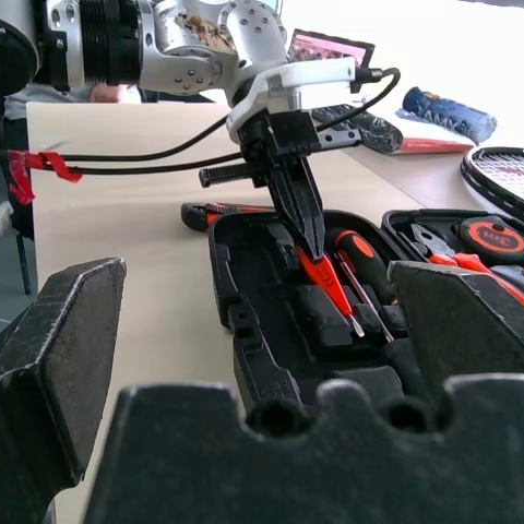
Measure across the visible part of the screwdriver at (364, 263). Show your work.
Actual size ≈ 2.3 cm
Edges: (353, 273), (377, 253)
Size in pixels = √((377 - 353)² + (273 - 253)²) = 31 px
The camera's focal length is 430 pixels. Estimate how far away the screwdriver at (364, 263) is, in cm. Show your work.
Distance = focal length · actual size / size in pixels = 430 · 2.3 / 31 = 31.9 cm
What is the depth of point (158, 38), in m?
0.286
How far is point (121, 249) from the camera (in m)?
0.335
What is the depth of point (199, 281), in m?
0.310
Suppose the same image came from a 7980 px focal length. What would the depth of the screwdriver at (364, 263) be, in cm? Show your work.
Distance = focal length · actual size / size in pixels = 7980 · 2.3 / 31 = 592.1 cm
